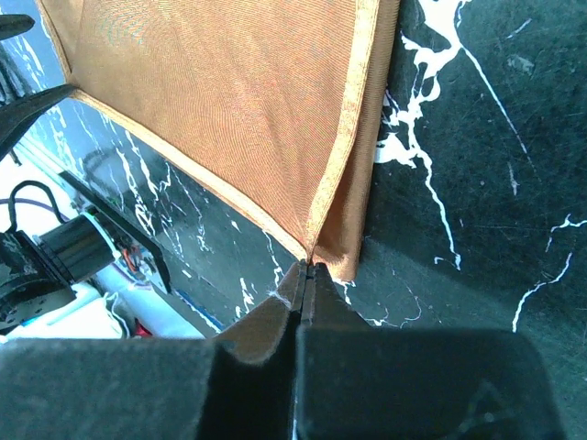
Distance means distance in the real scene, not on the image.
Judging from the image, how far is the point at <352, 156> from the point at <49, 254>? Around 0.38 metres.
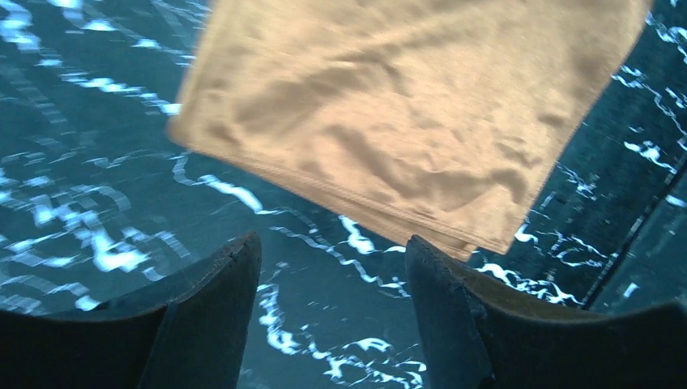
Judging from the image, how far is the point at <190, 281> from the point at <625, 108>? Around 0.31 metres.
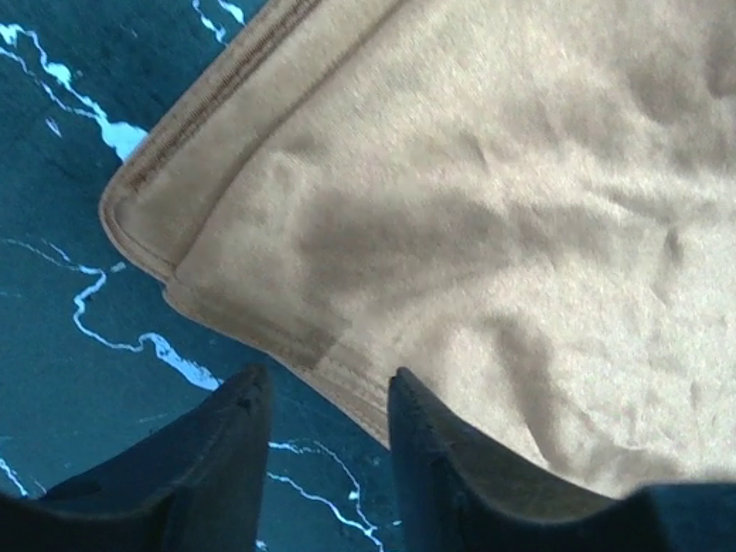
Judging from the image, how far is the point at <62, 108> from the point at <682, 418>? Around 0.22 metres.
